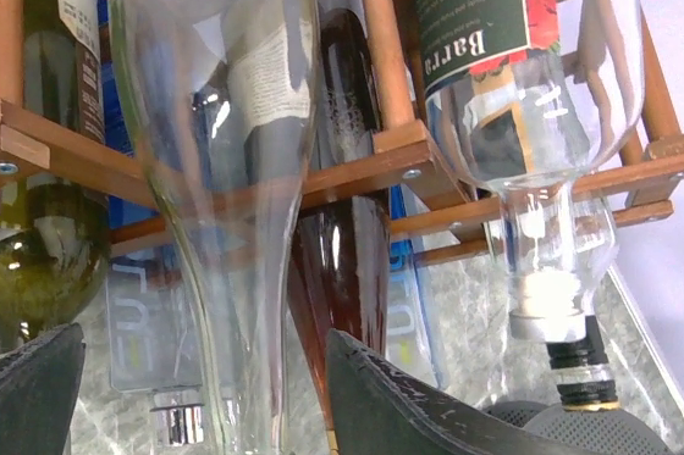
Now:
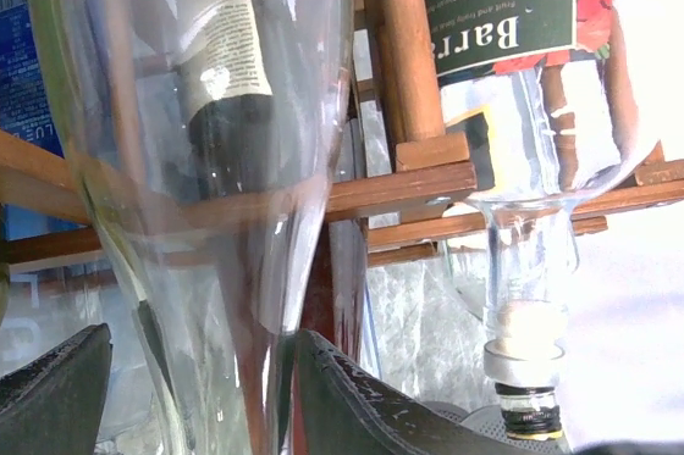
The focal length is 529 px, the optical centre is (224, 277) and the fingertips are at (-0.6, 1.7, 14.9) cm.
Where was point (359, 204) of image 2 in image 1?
[345, 181]
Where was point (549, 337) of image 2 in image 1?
[564, 297]
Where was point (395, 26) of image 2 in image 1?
[375, 51]
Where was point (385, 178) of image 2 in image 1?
[364, 160]
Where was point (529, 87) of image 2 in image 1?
[510, 83]
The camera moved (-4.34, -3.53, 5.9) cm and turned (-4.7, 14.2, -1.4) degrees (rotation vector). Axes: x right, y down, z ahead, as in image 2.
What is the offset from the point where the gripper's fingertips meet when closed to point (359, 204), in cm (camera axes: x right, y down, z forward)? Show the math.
Same point in image 1: (345, 181)
Lens distortion: small
With the camera's turn undone = (345, 181) rotated by (4.7, -14.2, 1.4) degrees = (216, 140)
Disparity in x = 216 - 359 = -143 px
Pixels from centre = 216 - 224 = -8 px
Depth = (focal length × move right - pixels from centre × move ahead) / disparity = (529 × (-4.34) - (-8) × 5.9) / (-143) = (-2295.86 - (-47.2)) / (-143) = -2248.66 / (-143) = 15.7 cm
Right of the camera = (x - centre x) × depth / focal length = (359 - 224) × 15.7 / 529 = 4.0 cm
Down from the camera = (y - centre y) × depth / focal length = (204 - 277) × 15.7 / 529 = -2.2 cm
From the fingertips = (right, down, depth) - fingertips = (4.0, -2.2, 15.7) - (-0.6, 1.7, 14.9) = (4.6, -3.9, 0.8) cm
Would closing now pinch that exact spot? no
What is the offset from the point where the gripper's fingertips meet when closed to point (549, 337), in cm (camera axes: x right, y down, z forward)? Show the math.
Same point in image 1: (564, 297)
Lens distortion: small
With the camera's turn undone = (564, 297) rotated by (4.7, -14.2, 1.4) degrees = (401, 259)
Disparity in x = 401 - 549 = -148 px
Pixels from centre = 401 - 224 = 177 px
Depth = (focal length × move right - pixels from centre × move ahead) / disparity = (529 × (-4.34) - 177 × 5.9) / (-148) = (-2295.86 - 1044.3) / (-148) = -3340.16 / (-148) = 22.6 cm
Right of the camera = (x - centre x) × depth / focal length = (549 - 224) × 22.6 / 529 = 13.9 cm
Down from the camera = (y - centre y) × depth / focal length = (337 - 277) × 22.6 / 529 = 2.6 cm
From the fingertips = (right, down, depth) - fingertips = (13.9, 2.6, 22.6) - (-0.6, 1.7, 14.9) = (14.5, 0.9, 7.7) cm
Would closing now pinch that exact spot? no
